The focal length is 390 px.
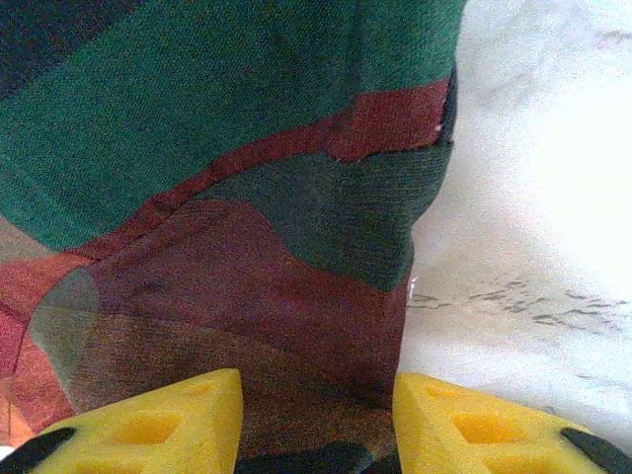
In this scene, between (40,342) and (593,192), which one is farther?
(40,342)

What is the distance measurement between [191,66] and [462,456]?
8.6 centimetres

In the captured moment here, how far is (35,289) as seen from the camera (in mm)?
130

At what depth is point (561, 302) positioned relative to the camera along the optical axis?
92 mm

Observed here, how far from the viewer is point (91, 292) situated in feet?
0.414

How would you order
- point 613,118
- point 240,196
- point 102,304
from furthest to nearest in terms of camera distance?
1. point 102,304
2. point 240,196
3. point 613,118

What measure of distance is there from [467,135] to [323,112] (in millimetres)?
32

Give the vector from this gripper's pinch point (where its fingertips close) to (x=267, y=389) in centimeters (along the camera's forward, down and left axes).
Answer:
(2.0, 0.7, 1.5)

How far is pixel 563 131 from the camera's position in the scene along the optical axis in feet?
0.253

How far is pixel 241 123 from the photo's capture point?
0.087 metres

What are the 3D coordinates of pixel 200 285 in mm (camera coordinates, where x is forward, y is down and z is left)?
(115, 14, 34)

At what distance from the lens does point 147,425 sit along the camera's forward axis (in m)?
0.071

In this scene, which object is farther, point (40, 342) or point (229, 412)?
point (40, 342)

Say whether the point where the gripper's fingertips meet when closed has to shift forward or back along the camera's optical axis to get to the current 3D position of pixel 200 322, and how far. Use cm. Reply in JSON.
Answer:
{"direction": "forward", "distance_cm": 2.7}

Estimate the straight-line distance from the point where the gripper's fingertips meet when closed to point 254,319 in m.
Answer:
0.031

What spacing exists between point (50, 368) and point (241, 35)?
0.138m

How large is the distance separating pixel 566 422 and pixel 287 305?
0.066 m

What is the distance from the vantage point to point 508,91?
0.077 metres

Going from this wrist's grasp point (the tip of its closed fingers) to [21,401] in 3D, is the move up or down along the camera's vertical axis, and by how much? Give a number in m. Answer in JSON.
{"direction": "down", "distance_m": 0.028}

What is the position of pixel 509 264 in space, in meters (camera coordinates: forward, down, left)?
(0.092, 0.006, -0.046)

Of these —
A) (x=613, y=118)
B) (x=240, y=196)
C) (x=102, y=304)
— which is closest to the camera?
(x=613, y=118)

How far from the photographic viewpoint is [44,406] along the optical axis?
150 mm

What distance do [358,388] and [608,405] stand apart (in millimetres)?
64

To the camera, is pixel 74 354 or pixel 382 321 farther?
pixel 74 354

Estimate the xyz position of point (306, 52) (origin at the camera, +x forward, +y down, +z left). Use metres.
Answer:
(0.075, -0.036, 0.002)

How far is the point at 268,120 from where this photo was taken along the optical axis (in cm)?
8.6
